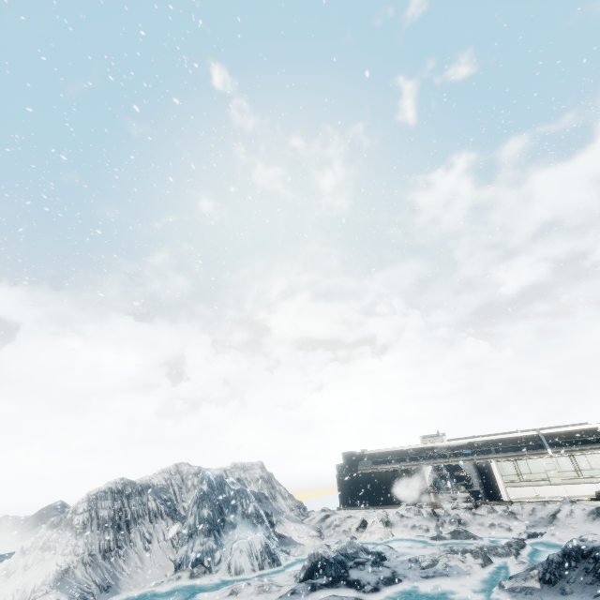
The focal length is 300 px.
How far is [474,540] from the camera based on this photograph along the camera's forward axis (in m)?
17.9

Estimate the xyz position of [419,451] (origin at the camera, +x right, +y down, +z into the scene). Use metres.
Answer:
(11.60, 14.70, 29.12)

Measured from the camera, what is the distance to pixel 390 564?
1491cm

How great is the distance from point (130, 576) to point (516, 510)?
2484 cm

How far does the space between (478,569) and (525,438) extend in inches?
645

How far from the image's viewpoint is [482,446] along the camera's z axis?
86.8 ft

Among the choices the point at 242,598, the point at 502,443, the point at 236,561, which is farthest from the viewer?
the point at 502,443

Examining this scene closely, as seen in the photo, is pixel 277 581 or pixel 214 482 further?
pixel 214 482

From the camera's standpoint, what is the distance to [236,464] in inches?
1137

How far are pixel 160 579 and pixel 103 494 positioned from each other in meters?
6.42

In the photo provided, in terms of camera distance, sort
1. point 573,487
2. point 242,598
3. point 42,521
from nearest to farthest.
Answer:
1. point 242,598
2. point 573,487
3. point 42,521

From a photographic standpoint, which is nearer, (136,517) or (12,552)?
(136,517)

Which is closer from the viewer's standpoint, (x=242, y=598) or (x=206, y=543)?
(x=242, y=598)

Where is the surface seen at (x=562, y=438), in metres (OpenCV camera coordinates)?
(20.94, 11.01, 23.89)

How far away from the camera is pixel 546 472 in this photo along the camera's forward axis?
72.6 feet

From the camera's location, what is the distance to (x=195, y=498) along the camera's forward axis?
22250mm

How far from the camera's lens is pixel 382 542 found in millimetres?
19812

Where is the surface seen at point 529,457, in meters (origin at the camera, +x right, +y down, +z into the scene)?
(17.68, 12.11, 23.14)

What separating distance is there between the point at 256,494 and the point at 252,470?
2.63m

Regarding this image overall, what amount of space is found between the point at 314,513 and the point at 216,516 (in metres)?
10.5

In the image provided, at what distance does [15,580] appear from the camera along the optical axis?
1494 centimetres

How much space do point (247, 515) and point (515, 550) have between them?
16644 millimetres

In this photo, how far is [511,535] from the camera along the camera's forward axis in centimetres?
1809
